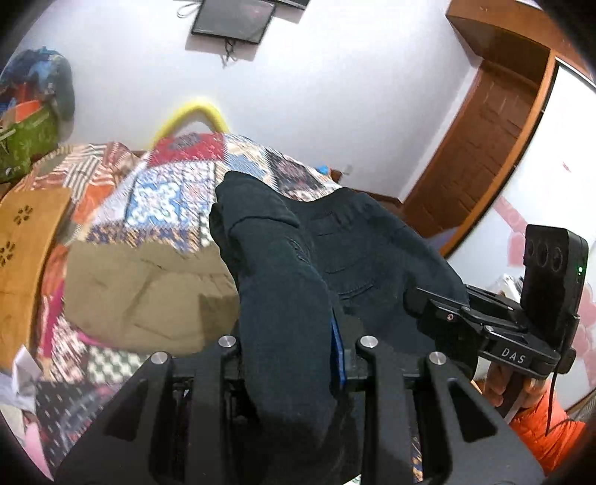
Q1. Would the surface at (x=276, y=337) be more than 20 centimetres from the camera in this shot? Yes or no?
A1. no

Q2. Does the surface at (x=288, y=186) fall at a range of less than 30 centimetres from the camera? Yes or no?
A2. no

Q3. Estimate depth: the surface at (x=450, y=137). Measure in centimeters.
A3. 170.9

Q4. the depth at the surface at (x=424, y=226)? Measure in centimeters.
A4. 202.2

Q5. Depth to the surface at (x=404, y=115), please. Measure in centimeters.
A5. 159.3

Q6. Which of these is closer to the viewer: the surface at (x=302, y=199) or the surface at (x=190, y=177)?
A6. surface at (x=190, y=177)

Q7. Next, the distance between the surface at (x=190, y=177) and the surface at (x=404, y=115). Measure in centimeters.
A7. 183.6

